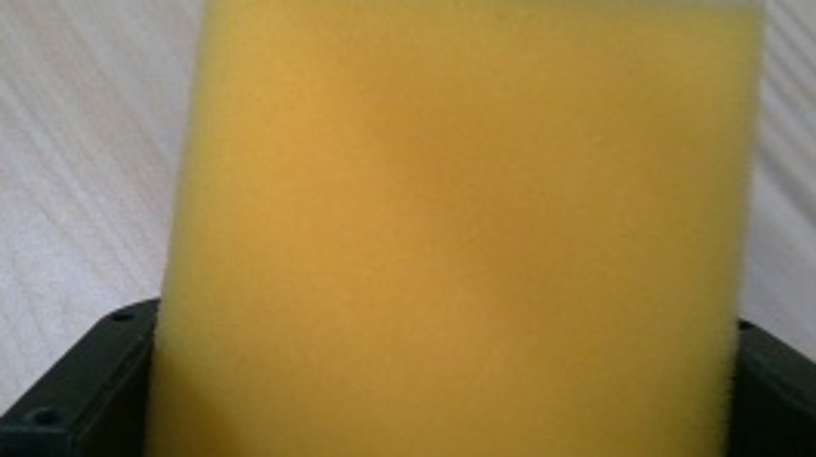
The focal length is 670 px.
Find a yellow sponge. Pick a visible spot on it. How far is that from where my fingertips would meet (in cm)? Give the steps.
Where the fingertips would meet: pixel (404, 326), depth ≈ 11.2 cm
Yellow sponge: pixel (455, 319), depth ≈ 7.7 cm
Forward = object depth - fingertip depth = 7.7 - 11.2 = -3.5 cm
Right of the fingertips ≈ 0.3 cm
Down from the fingertips ≈ -0.3 cm
Total distance = √(forward² + right² + down²) = √((-3.5)² + 0.3² + (-0.3)²) = 3.5 cm
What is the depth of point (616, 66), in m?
0.08
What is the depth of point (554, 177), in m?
0.08
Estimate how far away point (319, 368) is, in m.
0.08
